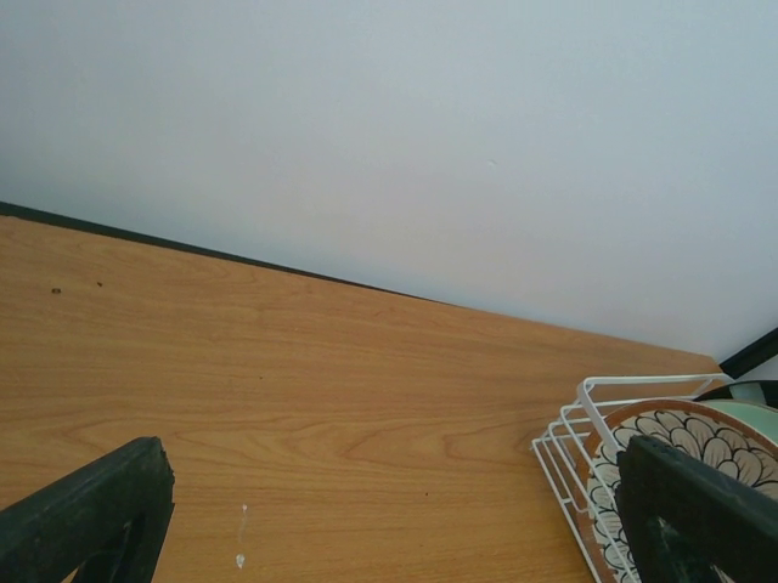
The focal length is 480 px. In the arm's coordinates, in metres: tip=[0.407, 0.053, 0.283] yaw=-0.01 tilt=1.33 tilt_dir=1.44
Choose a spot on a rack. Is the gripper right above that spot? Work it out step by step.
Rack: pixel (561, 450)
Spot straight below the gripper: below the picture
Gap right in the picture ≈ 0.297 m
Gap up in the picture ≈ 0.209 m
Picture right, in the arm's axes = (cos(yaw), sin(yaw)) = (cos(-0.01), sin(-0.01)) = (1.000, -0.010)
Picture up, in the arm's axes = (-sin(yaw), cos(yaw)) = (0.010, 1.000)
Move = gap right × picture right + gap up × picture up = 0.297 × (1.000, -0.010) + 0.209 × (0.010, 1.000) = (0.299, 0.206) m
Goal = tip + move = (0.407, 0.053) + (0.299, 0.206) = (0.706, 0.259) m
Distance to move = √(0.299² + 0.206²) = 0.363 m
Lined up (within 0.02 m)? 0.363 ≥ 0.02, so no
